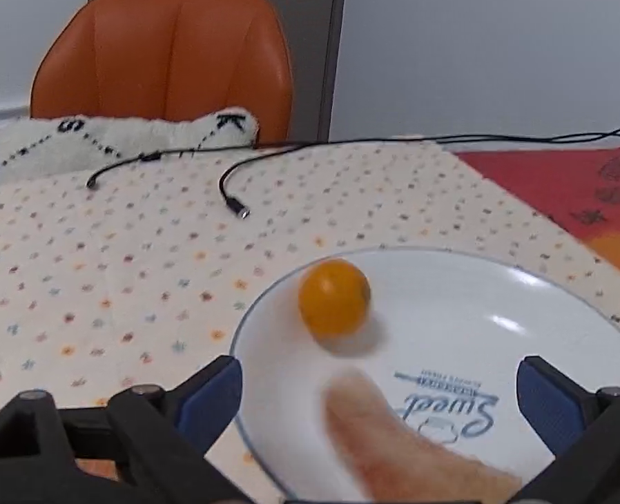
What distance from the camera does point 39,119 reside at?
0.763 m

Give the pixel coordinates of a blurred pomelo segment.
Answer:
[387, 444]

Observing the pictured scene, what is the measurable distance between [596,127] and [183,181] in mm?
792

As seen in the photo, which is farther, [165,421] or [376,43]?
[376,43]

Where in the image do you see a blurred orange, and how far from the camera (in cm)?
(333, 298), 25.4 cm

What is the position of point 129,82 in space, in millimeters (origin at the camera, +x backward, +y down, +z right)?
(-843, -295, -328)

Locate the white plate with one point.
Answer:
(560, 305)

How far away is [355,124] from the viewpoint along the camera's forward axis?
1.713 meters

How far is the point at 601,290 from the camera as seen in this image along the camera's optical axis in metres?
0.345

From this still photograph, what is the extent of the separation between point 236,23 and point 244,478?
789 millimetres

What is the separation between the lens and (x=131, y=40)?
82.3 centimetres

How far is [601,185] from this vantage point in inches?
22.37

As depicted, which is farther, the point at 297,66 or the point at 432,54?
the point at 297,66

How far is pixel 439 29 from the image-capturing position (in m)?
1.242

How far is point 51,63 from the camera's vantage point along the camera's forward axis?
0.773m

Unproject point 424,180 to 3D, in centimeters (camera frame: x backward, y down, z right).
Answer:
(-50.9, -7.3, 11.5)

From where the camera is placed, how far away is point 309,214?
41.9 centimetres

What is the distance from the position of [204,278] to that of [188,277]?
0.037 ft

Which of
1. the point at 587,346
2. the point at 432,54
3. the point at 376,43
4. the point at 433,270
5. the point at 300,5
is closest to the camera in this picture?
the point at 587,346

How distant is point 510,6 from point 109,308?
1.077 metres
